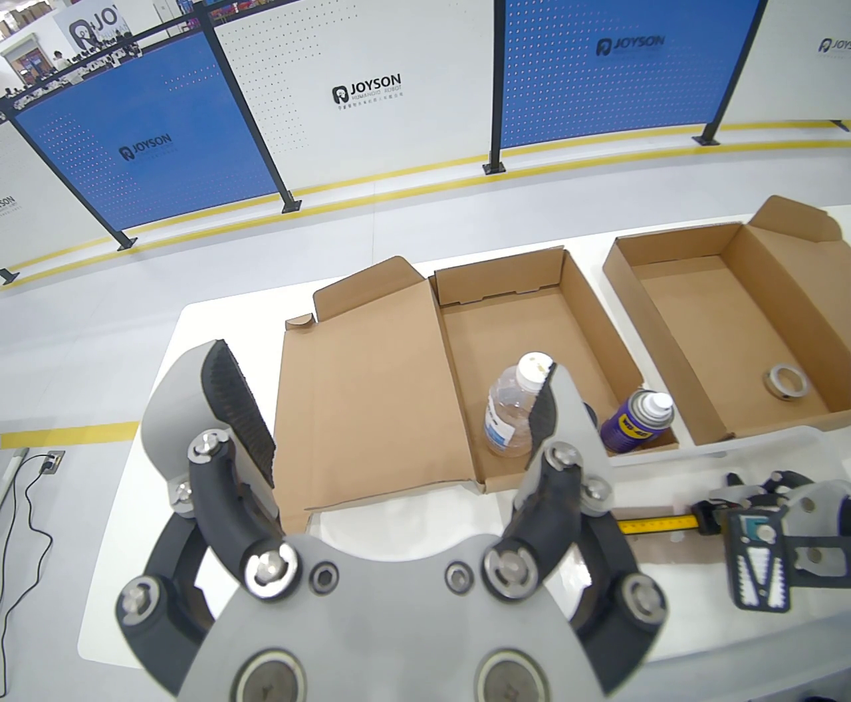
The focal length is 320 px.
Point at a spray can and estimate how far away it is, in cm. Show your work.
Pixel: (638, 419)
Endpoints: (621, 405), (655, 438)
Apparent size = √((655 − 621)² + (438 − 405)²) = 47 px
Real size ≈ 4.5 cm
Distance from the camera = focal length × real size / apparent size = 320 × 4.5 / 47 = 30.6 cm
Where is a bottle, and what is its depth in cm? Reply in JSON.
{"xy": [508, 412], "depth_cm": 30.9}
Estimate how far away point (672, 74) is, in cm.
172.6
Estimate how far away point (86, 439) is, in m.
1.462
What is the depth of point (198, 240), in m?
2.292
